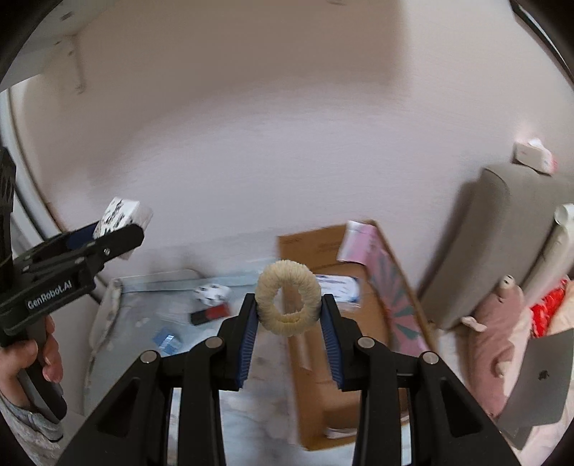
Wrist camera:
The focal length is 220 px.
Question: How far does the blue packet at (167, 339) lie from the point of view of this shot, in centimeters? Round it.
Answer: Roughly 33 centimeters.

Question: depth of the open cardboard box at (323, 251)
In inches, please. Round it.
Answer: Maybe 15 inches.

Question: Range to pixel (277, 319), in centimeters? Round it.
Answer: Close to 12 centimeters.

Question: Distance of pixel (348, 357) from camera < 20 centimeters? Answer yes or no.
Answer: Yes

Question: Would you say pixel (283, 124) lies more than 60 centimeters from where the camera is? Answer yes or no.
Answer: No

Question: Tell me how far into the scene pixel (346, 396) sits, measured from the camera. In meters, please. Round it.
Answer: About 0.25 meters from the camera.

